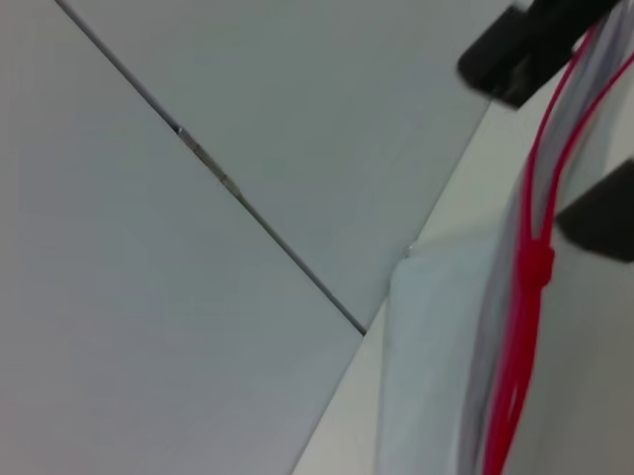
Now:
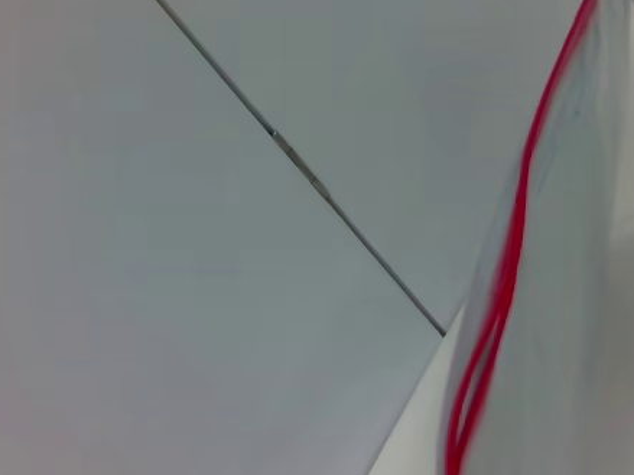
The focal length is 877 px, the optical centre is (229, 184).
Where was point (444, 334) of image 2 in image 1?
[364, 333]
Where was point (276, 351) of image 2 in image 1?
[186, 360]
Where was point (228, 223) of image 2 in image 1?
[131, 227]
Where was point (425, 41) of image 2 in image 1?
[339, 30]
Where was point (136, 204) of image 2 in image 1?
[27, 211]
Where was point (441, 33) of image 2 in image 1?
[355, 22]
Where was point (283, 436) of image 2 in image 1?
[195, 449]
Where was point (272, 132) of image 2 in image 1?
[177, 129]
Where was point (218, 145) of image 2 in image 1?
[118, 144]
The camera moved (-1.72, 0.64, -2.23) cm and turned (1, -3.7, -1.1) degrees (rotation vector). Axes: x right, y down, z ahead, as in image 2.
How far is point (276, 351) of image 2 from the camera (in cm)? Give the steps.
Match in image 1: (186, 360)
Lens distortion: small
Corrected for the turn = (186, 360) rotated by (-1, 3.7, 1.1) degrees = (239, 375)
Parallax in x = 239 - 276 = -37 px
Pixels from centre = 239 - 229 = 10 px
Depth = (focal length * move right - pixels from centre * move ahead) / parallax = (877 * (-1.72) - 10 * (-2.23)) / (-37) = (-1508.44 - (-22.3)) / (-37) = -1486.14 / (-37) = 40.2 cm
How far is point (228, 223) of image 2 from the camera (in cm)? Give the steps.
Match in image 1: (131, 227)
Lens distortion: small
Corrected for the turn = (131, 227) rotated by (-1, 3.7, 1.1) degrees = (187, 241)
Parallax in x = 187 - 228 = -41 px
Pixels from centre = 187 - 229 = -42 px
Depth = (focal length * move right - pixels from centre * move ahead) / parallax = (877 * (-1.72) - (-42) * (-2.23)) / (-41) = (-1508.44 - 93.66) / (-41) = -1602.1 / (-41) = 39.1 cm
